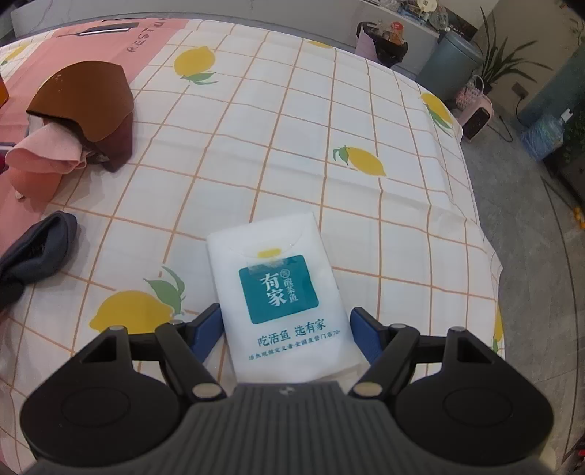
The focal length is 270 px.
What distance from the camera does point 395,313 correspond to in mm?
182

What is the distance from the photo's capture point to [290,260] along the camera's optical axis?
0.137m

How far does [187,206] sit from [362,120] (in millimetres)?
197

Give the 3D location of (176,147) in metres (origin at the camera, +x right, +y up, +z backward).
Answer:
(-0.088, 0.078, -0.195)

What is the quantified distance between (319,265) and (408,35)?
5.066ft

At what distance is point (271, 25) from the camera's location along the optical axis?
109.2 cm

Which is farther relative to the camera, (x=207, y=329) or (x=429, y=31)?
(x=429, y=31)

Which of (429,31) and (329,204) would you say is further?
(429,31)

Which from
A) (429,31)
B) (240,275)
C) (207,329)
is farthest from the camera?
(429,31)

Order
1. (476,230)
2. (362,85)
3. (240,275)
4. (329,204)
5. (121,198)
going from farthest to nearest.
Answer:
(362,85)
(476,230)
(329,204)
(121,198)
(240,275)

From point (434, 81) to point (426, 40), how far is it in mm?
248

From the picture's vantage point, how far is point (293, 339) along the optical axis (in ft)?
0.407

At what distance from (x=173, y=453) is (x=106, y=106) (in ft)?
0.720

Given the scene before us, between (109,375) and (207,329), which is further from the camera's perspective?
(207,329)

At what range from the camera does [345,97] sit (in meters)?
0.270

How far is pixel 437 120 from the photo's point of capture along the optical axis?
1.016ft

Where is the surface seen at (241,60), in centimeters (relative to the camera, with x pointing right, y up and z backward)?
(-5.3, 21.2, -25.8)

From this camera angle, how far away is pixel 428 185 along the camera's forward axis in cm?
23.7

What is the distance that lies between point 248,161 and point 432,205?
0.168 m

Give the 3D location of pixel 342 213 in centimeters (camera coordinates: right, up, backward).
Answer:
(4.1, 2.5, -20.4)

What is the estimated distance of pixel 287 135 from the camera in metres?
0.225

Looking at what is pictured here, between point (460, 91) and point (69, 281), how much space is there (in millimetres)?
1696

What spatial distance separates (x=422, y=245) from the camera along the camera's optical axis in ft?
0.685
